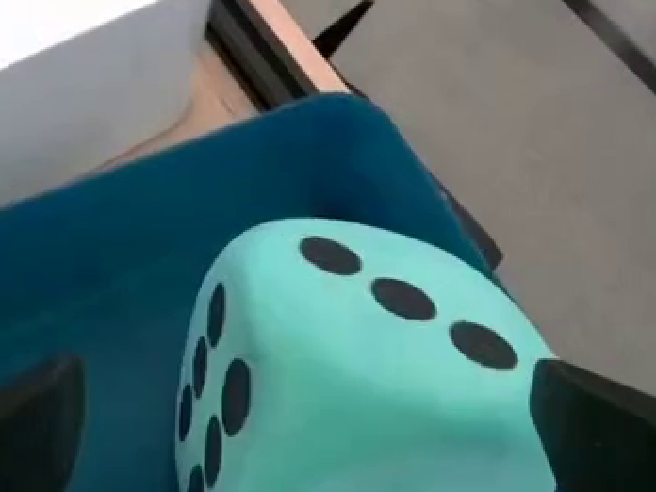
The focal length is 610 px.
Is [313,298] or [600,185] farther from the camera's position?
[600,185]

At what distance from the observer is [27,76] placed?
0.575 ft

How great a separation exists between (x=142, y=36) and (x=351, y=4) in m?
1.500

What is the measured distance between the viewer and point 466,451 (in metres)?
0.132

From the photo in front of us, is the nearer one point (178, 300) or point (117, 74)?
point (117, 74)

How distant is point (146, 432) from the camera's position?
0.685ft

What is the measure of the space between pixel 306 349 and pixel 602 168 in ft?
5.102

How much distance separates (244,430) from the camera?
128mm

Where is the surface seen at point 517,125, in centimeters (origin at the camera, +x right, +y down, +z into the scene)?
(44.3, -28.4, 153.3)

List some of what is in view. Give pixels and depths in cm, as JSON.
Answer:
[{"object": "cyan die", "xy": [359, 415], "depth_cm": 12.4}]

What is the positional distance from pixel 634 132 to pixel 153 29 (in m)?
1.634

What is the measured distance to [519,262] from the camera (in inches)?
53.14

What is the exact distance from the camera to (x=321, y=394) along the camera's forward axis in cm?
12.4

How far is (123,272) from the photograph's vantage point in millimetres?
216

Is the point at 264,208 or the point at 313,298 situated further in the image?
the point at 264,208

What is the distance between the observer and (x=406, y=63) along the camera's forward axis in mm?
1544

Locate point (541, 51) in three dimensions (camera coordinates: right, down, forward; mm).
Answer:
(541, -496, 1672)

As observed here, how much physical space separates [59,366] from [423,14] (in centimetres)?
168.6
